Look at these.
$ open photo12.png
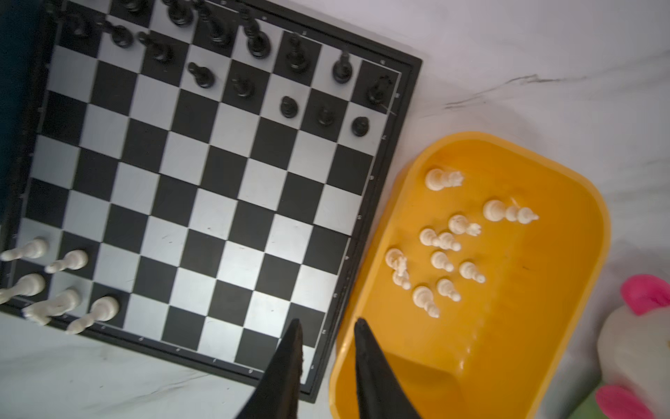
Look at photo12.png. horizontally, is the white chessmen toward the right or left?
left

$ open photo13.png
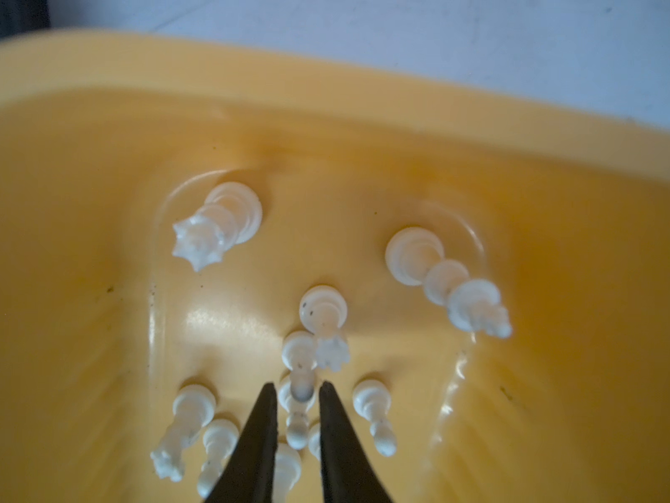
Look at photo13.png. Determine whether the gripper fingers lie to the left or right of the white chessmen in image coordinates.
left

